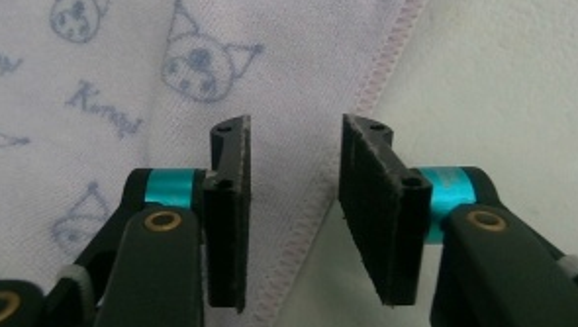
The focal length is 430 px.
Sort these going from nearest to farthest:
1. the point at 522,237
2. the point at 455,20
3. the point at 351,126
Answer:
1. the point at 522,237
2. the point at 351,126
3. the point at 455,20

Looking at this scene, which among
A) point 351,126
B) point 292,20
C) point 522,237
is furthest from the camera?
point 292,20

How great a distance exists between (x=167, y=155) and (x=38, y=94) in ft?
0.162

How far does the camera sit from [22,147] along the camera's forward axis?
10.6cm

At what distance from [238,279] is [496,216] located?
0.145ft

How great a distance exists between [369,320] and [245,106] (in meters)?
0.058

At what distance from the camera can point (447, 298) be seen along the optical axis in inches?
2.83

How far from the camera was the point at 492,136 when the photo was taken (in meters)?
0.118

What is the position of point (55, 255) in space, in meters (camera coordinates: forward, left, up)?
(0.094, 0.053, -0.021)

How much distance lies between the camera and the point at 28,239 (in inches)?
3.71

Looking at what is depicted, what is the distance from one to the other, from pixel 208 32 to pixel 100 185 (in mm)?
48

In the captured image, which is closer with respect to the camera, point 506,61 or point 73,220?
point 73,220

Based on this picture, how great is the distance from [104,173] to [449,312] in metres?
0.081

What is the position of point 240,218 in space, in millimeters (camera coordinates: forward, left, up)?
(72, 8, -9)

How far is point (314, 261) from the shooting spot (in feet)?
0.318

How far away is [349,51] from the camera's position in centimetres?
10.8

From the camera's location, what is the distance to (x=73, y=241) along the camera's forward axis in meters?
0.095

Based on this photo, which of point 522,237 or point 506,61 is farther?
point 506,61

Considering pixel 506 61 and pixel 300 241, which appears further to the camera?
pixel 506 61

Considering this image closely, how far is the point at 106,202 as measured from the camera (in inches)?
3.92

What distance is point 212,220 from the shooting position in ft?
0.233

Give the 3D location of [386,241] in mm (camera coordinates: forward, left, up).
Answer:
(75, -16, -13)

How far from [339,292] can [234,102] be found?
0.173 ft
